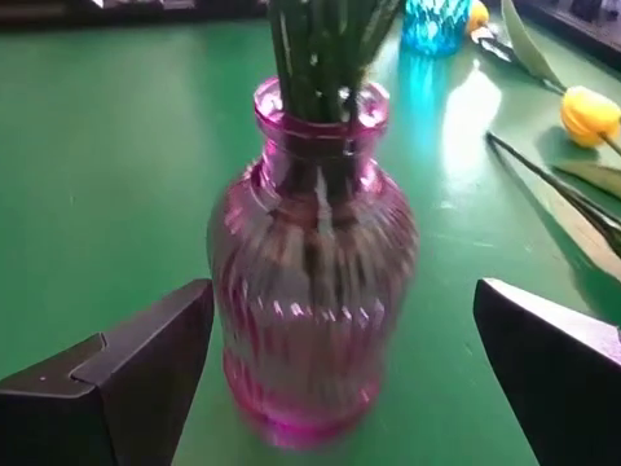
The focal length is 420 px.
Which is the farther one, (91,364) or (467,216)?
(467,216)

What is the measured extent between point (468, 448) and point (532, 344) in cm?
10.3

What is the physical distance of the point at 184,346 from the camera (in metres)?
0.086

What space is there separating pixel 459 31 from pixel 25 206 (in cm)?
40.9

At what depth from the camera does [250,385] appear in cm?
14.7

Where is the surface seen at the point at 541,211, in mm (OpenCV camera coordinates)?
(146, -14, 264)

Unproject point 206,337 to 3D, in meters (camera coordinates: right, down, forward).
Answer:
(-0.025, 0.025, 0.100)

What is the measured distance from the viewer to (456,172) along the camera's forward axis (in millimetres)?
287

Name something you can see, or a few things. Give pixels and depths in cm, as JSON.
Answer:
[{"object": "pink ribbed vase", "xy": [315, 304], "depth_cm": 10.8}]

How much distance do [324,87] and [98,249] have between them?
0.186 m

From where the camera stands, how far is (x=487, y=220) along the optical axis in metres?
0.255

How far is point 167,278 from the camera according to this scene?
21.6 cm

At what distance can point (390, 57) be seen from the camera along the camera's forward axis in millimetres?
417

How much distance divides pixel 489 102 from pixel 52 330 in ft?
1.166

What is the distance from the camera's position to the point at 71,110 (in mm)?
318

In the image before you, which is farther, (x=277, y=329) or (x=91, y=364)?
(x=277, y=329)

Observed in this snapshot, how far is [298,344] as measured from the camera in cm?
11.7
